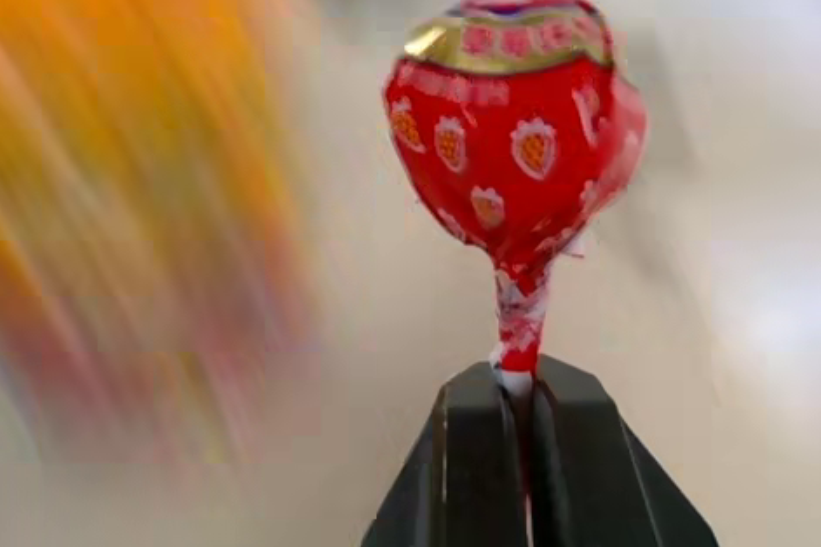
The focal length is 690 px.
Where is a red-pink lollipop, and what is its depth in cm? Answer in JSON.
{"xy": [513, 115], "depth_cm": 7.4}
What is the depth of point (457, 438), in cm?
7.3
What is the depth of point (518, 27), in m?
0.078
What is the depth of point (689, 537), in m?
0.064
